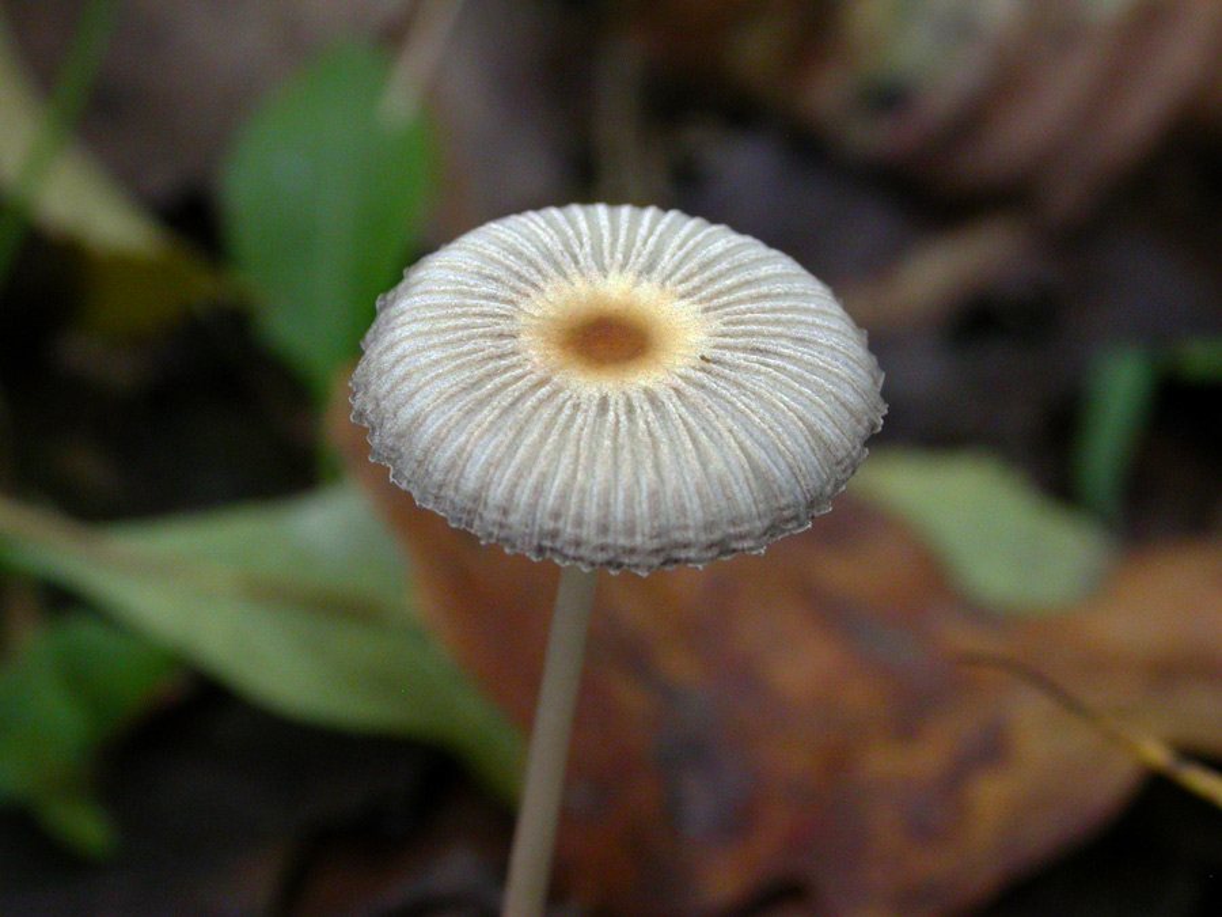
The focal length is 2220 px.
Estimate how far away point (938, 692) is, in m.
0.114
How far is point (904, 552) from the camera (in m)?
0.124
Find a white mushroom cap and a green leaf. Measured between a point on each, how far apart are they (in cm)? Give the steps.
White mushroom cap: pixel (617, 387), depth ≈ 7.7 cm
Green leaf: pixel (325, 208), depth ≈ 13.1 cm
Offset in the image plane ≈ 2.1 cm
Depth offset = 13.1 − 7.7 = 5.4 cm
Distance = √(offset in the image plane² + depth offset²) = √(2.1² + 5.4²) = 5.8 cm
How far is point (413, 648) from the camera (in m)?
0.112
